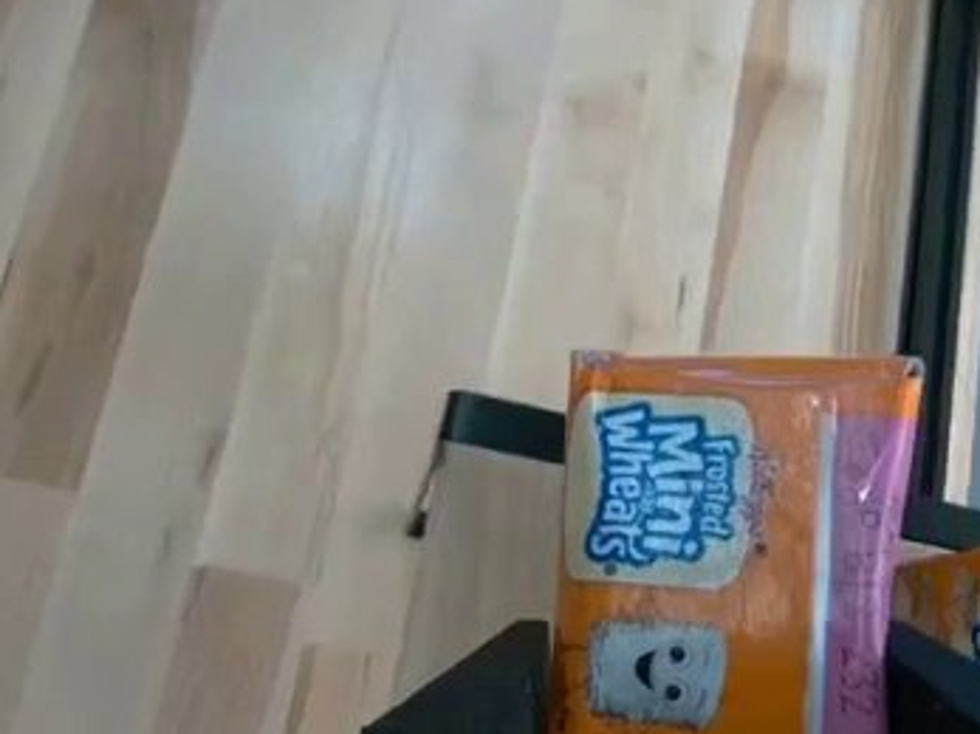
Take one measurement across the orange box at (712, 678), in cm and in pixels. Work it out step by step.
Real size ≈ 3.3 cm
Edges: (554, 676), (882, 682)
Size in the image = sqrt((882 - 554)^2 + (682 - 676)^2) = 328 px
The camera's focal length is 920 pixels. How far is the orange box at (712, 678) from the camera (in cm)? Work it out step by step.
Depth = focal length * real size / size in the image = 920 * 3.3 / 328 = 9.3 cm
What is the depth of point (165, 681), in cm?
32.6
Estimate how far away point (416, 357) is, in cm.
36.9
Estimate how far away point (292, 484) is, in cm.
34.9
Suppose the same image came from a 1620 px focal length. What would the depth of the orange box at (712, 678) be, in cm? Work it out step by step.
Depth = focal length * real size / size in the image = 1620 * 3.3 / 328 = 16.3 cm
